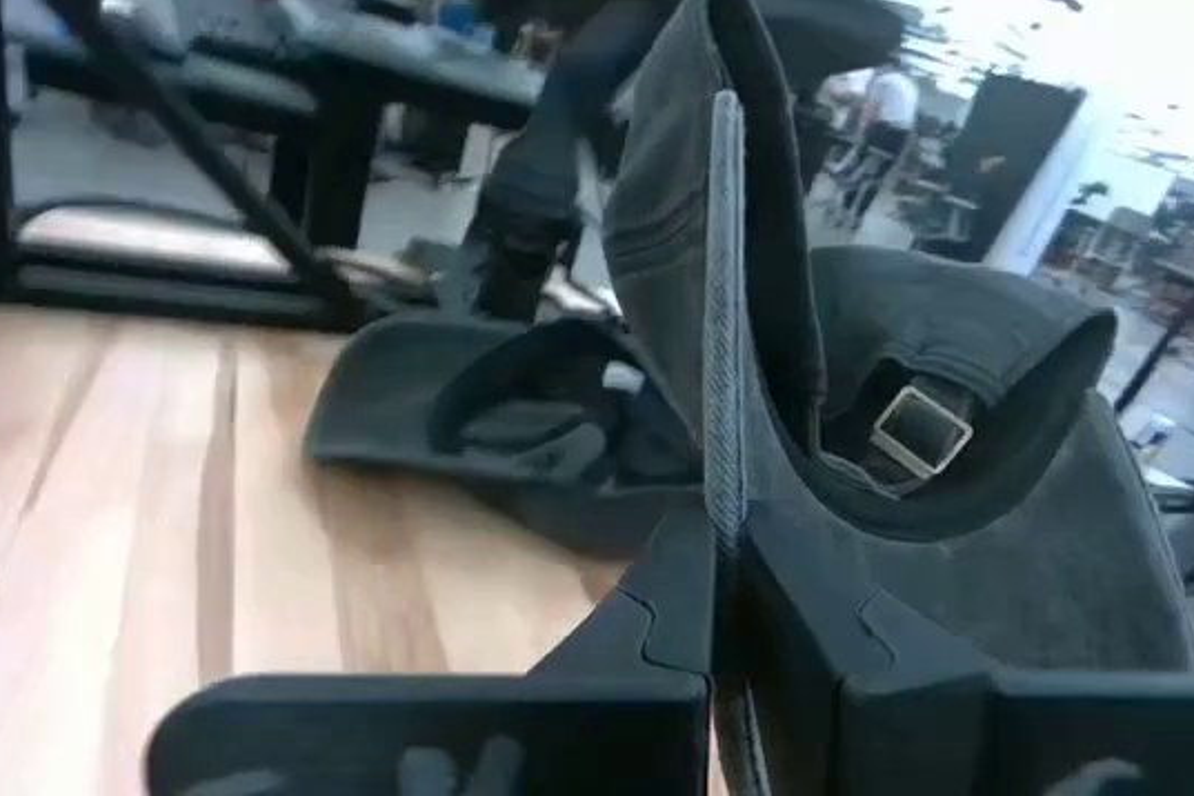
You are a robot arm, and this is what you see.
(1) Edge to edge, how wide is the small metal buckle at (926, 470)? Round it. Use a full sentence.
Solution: In reality, the small metal buckle at (926, 470) is 0.02 m wide.
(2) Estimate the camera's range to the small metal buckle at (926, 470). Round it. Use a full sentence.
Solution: The z-distance from the camera to the small metal buckle at (926, 470) is 0.17 m.
